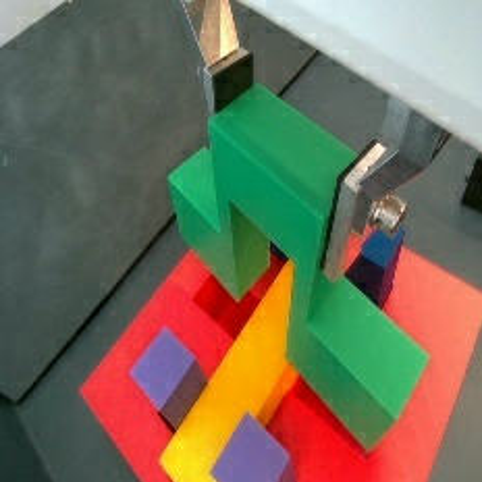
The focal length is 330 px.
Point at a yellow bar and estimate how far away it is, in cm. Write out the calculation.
Pixel: (256, 375)
Opposite edges: (217, 372), (276, 406)
Size in the image = √((276 - 217)² + (406 - 372)²) = 68 px
Real size ≈ 4.3 cm
Depth = focal length · real size / size in the image = 330 · 4.3 / 68 = 20.9 cm
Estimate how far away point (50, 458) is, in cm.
29.2
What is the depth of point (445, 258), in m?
0.324
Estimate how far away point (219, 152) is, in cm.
15.0
